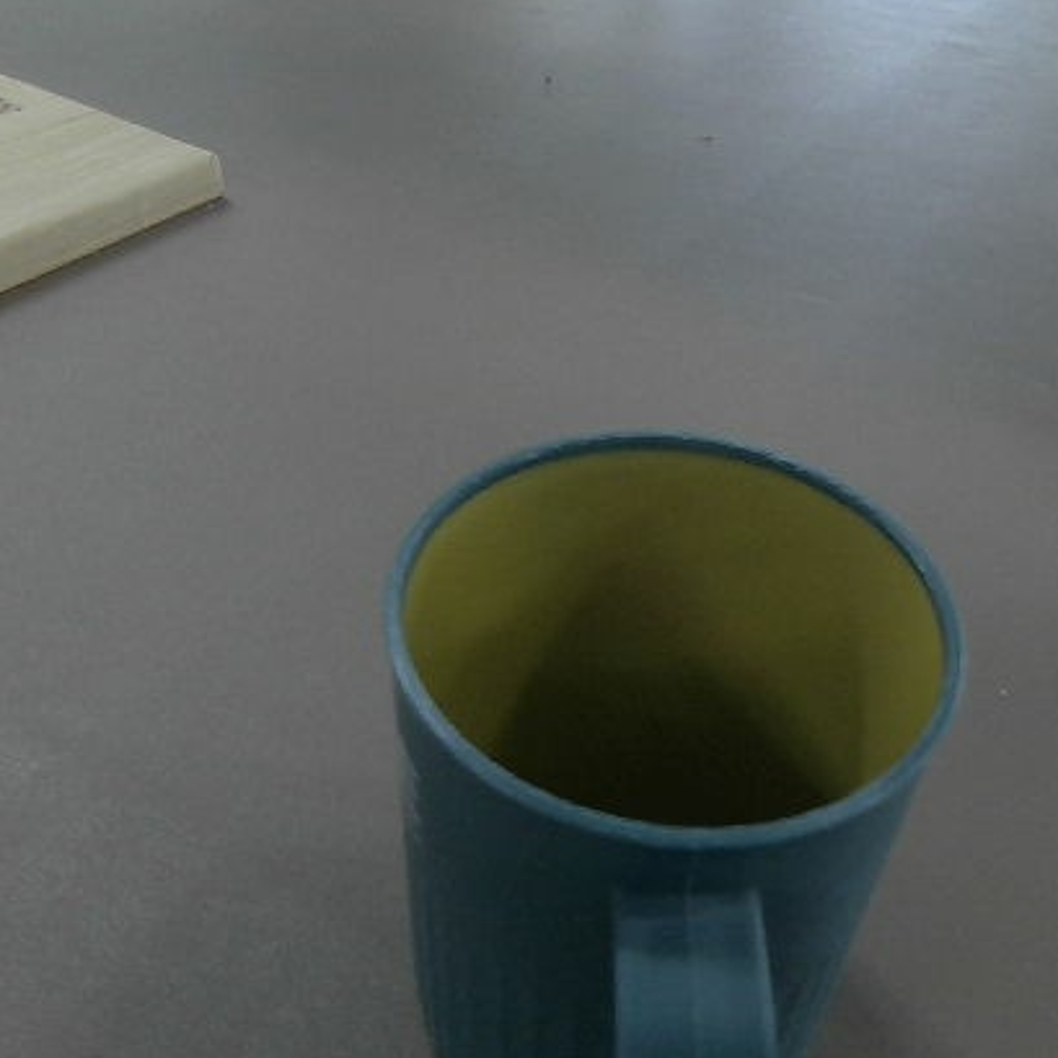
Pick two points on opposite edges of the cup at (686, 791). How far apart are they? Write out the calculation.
Actual span ≈ 6.9 cm
Endpoints: (404, 791), (911, 791)
Apparent span = 911 − 404 = 507 px
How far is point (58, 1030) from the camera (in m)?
0.211
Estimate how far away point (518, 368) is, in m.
0.393
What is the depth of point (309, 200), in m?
0.471
